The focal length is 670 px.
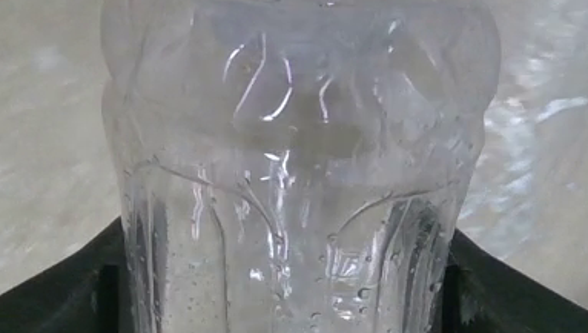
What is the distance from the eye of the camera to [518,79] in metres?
0.171

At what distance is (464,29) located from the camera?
0.545 feet

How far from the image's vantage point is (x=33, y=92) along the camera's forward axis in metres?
0.178

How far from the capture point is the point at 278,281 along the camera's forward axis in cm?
11.9

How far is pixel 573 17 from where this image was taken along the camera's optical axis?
165 mm

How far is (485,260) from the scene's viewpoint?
0.346 ft

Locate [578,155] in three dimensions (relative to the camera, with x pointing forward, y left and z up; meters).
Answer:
(0.179, -0.076, 0.003)

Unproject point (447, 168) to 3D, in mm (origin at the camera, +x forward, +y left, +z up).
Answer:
(177, -41, 0)

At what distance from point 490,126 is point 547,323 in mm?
102

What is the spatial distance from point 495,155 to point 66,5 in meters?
0.120

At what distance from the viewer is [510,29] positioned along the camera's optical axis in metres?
0.167

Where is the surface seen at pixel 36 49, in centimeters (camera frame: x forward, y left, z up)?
(17.3, 6.8, 3.1)

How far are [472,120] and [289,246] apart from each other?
0.077 meters

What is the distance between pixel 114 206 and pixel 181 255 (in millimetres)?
76

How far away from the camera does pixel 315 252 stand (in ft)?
0.391

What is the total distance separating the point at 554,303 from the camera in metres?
0.089

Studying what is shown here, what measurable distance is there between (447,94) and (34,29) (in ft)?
0.356
